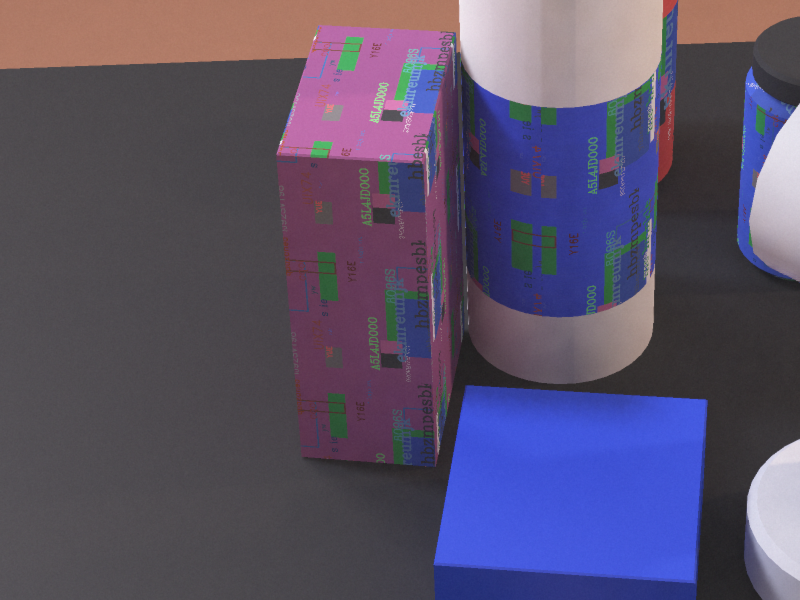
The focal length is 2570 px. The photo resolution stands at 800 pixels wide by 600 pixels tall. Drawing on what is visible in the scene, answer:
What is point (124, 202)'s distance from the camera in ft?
4.31

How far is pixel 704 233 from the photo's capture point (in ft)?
4.18

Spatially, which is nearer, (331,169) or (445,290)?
(331,169)

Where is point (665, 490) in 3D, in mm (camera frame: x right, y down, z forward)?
(109, 78, 1052)

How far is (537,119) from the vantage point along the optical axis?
1098 mm

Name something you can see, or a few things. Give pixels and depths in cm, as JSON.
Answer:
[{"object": "box", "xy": [374, 242], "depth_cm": 107.2}]

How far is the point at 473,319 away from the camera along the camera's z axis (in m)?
1.20

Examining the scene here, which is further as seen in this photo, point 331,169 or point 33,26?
point 33,26

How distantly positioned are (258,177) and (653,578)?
39.6 cm

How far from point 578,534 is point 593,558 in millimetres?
15

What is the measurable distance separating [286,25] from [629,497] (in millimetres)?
1794

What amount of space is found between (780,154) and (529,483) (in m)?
0.18

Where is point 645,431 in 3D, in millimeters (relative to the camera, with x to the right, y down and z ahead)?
(103, 55, 1081)

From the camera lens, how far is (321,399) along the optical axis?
3.714 feet

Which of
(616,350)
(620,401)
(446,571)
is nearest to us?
(446,571)

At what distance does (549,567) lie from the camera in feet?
3.35

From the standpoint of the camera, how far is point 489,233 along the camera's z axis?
1.15m

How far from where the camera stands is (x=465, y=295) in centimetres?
124.3
